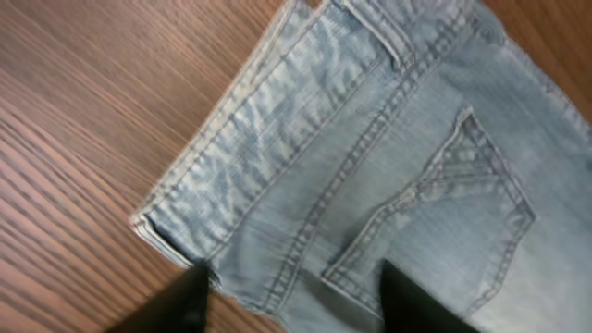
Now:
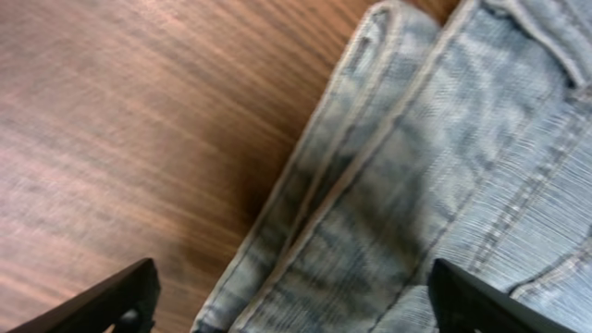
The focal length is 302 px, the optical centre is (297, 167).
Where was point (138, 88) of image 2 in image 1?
[169, 56]
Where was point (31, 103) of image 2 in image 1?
[107, 53]
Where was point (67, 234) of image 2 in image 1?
[105, 137]
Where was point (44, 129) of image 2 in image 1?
[110, 69]
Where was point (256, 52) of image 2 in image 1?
[242, 48]
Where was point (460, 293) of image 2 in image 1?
on the gripper
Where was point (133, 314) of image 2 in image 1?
on the gripper
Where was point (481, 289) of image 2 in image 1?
on the gripper
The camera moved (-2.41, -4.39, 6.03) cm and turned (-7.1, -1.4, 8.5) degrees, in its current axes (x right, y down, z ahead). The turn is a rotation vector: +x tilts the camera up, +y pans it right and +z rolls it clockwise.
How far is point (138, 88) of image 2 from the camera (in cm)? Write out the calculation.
Same point in image 1: (169, 56)
Lens distortion: small
Corrected for the turn = (169, 56) rotated by (7.1, 1.4, -8.5) degrees = (153, 34)
Disparity in y = 34 - 88 = -54 px
Pixels from centre = 34 - 167 = -133 px
Depth = (focal length * move down - pixels from centre * move ahead) / disparity = (302 * (-4.39) - (-133) * 6.03) / (-54) = (-1325.78 - (-801.99)) / (-54) = -523.79 / (-54) = 9.7 cm
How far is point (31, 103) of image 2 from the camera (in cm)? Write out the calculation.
Same point in image 1: (107, 53)
Lens distortion: small
Corrected for the turn = (107, 53) rotated by (7.1, 1.4, -8.5) degrees = (90, 41)
Disparity in y = 41 - 103 = -62 px
Pixels from centre = 41 - 167 = -126 px
Depth = (focal length * move down - pixels from centre * move ahead) / disparity = (302 * (-4.39) - (-126) * 6.03) / (-62) = (-1325.78 - (-759.78)) / (-62) = -566 / (-62) = 9.1 cm
